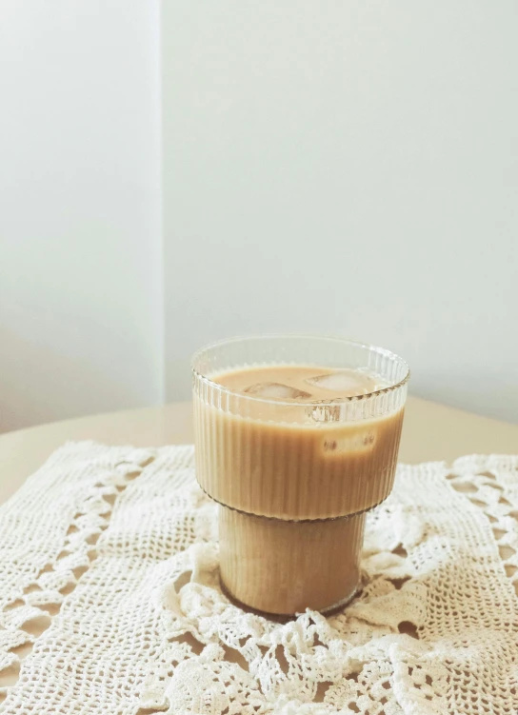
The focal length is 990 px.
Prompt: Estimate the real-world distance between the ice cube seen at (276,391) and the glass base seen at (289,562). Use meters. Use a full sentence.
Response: Taking depth into account, the ice cube seen at (276,391) and the glass base seen at (289,562) are 0.068 m apart.

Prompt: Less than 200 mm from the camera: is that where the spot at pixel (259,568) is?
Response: no

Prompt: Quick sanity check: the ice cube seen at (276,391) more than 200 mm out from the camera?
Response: yes

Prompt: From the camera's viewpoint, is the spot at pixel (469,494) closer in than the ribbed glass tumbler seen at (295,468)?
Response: no

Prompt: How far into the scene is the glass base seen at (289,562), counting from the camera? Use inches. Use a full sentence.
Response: The glass base seen at (289,562) lies at roughly 15.5 in from the camera.

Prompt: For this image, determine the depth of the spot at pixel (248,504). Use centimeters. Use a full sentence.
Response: Along the camera's viewing axis, the spot at pixel (248,504) is 38.6 cm out.

